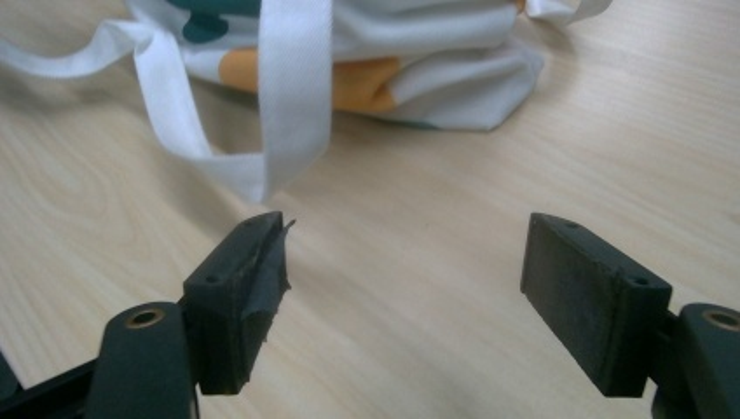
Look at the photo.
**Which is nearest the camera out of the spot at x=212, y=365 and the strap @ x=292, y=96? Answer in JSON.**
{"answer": "spot at x=212, y=365"}

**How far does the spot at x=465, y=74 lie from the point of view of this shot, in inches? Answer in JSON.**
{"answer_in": 7.7}

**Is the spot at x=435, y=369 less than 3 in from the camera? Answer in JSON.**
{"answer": false}

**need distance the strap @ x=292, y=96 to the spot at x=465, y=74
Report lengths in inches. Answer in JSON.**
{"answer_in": 4.2}

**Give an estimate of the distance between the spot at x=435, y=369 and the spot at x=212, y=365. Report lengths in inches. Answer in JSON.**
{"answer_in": 4.0}

